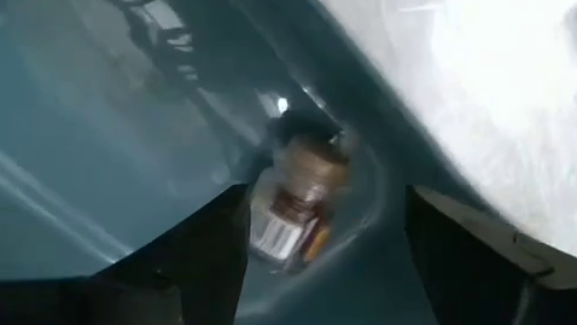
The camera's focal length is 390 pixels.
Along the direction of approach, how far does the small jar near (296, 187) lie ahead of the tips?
~0.074m.

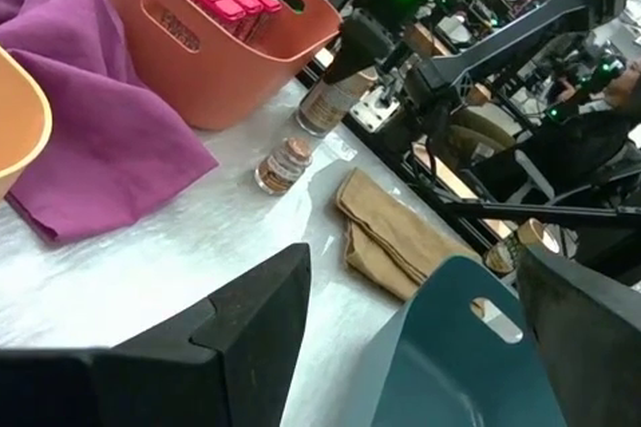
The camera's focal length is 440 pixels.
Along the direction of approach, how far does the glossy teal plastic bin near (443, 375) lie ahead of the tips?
~0.254m.

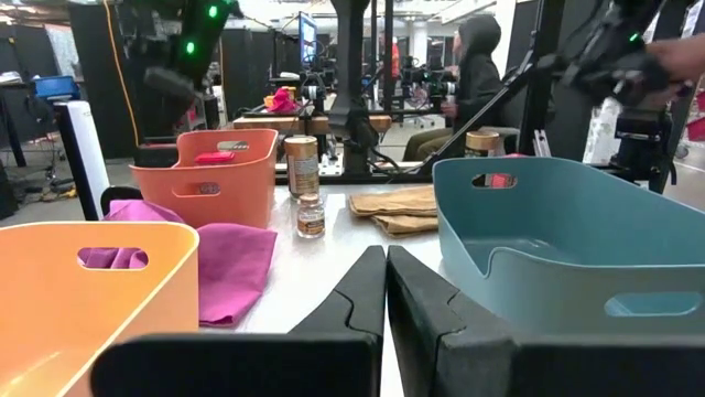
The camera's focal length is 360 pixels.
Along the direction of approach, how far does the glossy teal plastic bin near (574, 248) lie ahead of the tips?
~0.294m.

